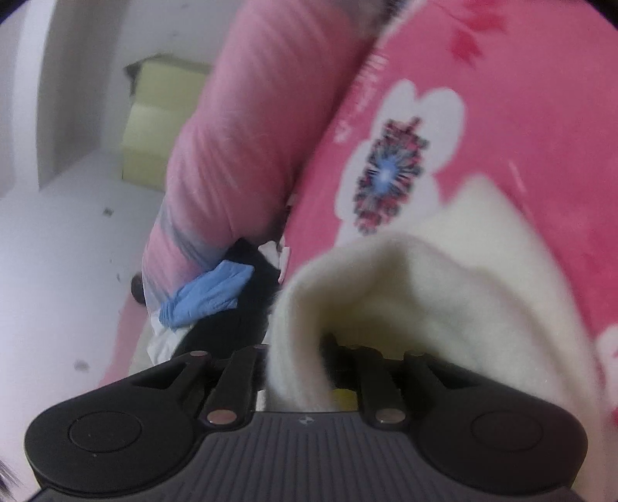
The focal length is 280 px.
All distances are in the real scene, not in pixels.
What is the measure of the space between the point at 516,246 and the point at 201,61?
249.5cm

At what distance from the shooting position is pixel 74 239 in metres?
1.459

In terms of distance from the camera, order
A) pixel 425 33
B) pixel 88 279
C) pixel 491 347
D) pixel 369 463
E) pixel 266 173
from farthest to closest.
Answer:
pixel 88 279 → pixel 266 173 → pixel 425 33 → pixel 491 347 → pixel 369 463

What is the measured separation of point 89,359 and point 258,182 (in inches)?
51.07

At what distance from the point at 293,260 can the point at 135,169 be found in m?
2.094

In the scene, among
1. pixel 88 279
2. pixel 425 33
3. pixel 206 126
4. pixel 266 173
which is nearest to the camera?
pixel 425 33

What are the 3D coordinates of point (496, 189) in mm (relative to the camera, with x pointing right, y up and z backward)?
(105, 41, -130)

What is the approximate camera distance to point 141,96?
61.51 inches

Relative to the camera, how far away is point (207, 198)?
0.555 m

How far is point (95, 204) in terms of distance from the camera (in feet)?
5.664

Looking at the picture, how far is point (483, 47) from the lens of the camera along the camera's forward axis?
0.162m

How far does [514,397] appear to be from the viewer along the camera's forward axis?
54 millimetres

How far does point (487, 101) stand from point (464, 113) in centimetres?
2.6

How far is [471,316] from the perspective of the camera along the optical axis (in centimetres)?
8.9

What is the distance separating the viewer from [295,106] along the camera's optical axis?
46.8cm

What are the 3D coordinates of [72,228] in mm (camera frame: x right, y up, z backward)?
(-1618, 247, -1493)

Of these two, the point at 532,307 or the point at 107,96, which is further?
the point at 107,96

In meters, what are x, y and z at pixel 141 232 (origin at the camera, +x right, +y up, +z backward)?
(-1.153, 0.223, -1.778)

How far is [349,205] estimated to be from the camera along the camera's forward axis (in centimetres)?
35.1

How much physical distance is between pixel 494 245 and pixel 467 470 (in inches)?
4.30

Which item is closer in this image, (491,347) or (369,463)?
(369,463)

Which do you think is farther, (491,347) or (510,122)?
(510,122)

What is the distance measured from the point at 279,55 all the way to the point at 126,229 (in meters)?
1.809
